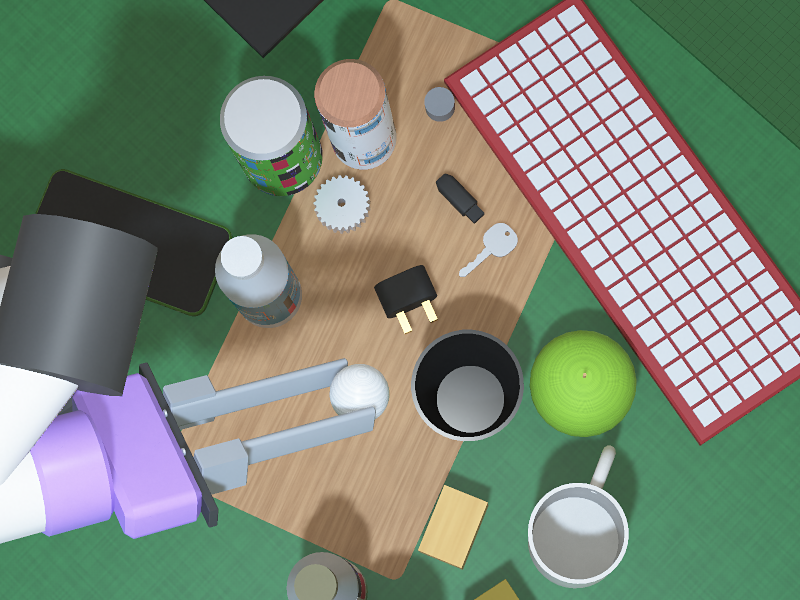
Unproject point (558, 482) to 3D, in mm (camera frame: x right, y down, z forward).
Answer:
(124, 143, 1480)

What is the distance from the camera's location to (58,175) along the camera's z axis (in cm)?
154.4

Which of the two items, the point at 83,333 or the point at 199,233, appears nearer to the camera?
the point at 83,333

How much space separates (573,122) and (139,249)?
20.09 inches

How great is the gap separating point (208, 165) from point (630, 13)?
0.37m

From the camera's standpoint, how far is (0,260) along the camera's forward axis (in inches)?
51.18

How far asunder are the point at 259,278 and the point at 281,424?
15.9 centimetres

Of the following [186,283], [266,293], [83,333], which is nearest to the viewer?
[83,333]

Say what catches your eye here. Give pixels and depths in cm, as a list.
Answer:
- ball (359, 390): 123.5 cm
- keyboard (636, 216): 149.7 cm

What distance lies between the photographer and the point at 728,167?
1.52 meters

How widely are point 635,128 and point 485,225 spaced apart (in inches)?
5.61

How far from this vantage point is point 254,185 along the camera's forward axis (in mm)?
1529

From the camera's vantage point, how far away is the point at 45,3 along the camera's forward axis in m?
1.58

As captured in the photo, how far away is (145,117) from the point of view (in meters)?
1.56

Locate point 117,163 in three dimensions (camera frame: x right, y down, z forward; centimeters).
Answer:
(-23.1, -11.2, 155.2)

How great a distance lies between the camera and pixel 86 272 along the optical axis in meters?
1.09

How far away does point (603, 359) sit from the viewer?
1.42 metres
